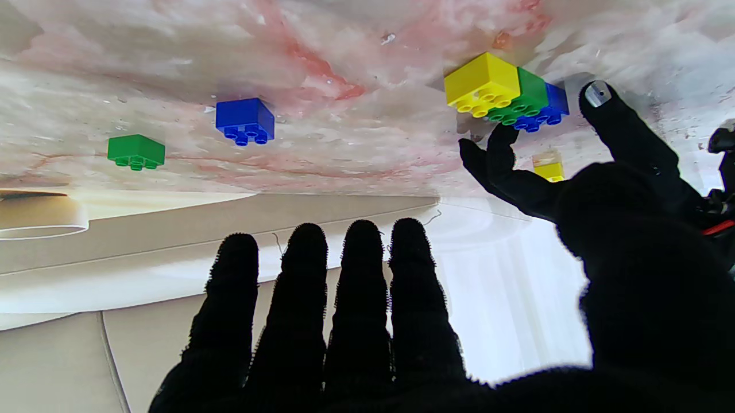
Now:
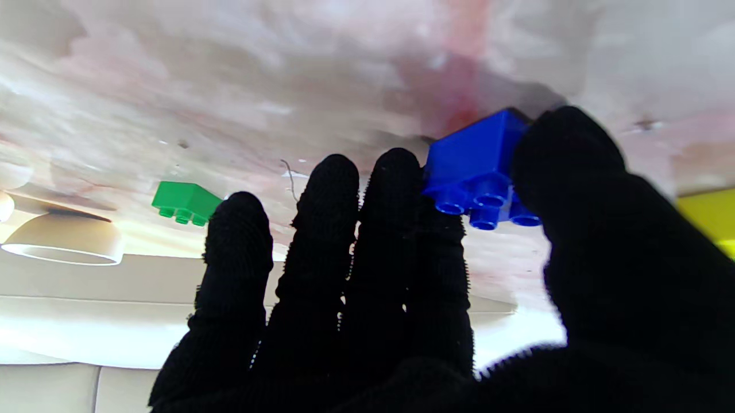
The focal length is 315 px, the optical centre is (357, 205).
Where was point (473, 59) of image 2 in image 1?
[279, 16]
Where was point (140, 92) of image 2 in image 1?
[84, 65]
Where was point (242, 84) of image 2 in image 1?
[154, 48]
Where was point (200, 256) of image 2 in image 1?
[160, 208]
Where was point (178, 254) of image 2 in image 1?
[140, 211]
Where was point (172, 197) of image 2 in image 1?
[123, 149]
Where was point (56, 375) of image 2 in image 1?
[66, 326]
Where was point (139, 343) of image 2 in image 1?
[129, 287]
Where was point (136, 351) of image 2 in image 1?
[131, 294]
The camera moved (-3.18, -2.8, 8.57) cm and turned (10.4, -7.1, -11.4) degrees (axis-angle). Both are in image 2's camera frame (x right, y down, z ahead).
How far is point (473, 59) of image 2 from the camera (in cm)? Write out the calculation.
Same point in image 1: (279, 16)
Lens distortion: small
With the camera's turn undone = (279, 16) rotated by (-10.4, 7.1, 11.4) degrees = (353, 82)
Parallax in x = 353 − 473 = -120 px
Pixels from centre = 353 − 357 = -4 px
Depth = (focal length × move right − pixels from centre × move ahead) ÷ parallax = (315 × (-3.18) − (-4) × 8.57) ÷ (-120) = (-1001.7 − (-34.28)) ÷ (-120) = -967.42 ÷ (-120) = 8.1 cm
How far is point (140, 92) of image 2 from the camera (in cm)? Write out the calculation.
Same point in image 1: (84, 65)
Lens distortion: small
With the camera's turn undone = (84, 65) rotated by (-10.4, 7.1, 11.4) degrees = (183, 98)
Parallax in x = 183 − 140 = 43 px
Pixels from centre = 183 − 357 = -174 px
Depth = (focal length × move right − pixels from centre × move ahead) ÷ parallax = (315 × (-3.18) − (-174) × 8.57) ÷ 43 = (-1001.7 − (-1491.18)) ÷ 43 = 489.48 ÷ 43 = 11.4 cm
